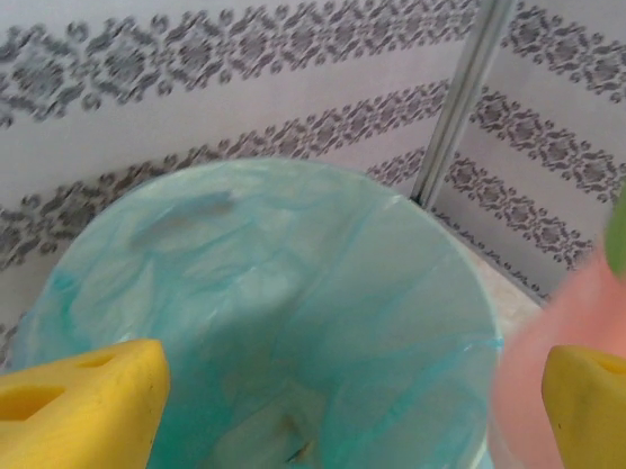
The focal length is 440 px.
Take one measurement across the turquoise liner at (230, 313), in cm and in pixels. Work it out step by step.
Actual size: about 26.0 cm
Opposite edges: (27, 313), (494, 313)
Size in pixels = 494 - 27 = 467 px
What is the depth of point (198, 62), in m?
0.391
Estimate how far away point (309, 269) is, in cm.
40.8
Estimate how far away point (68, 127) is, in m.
0.345
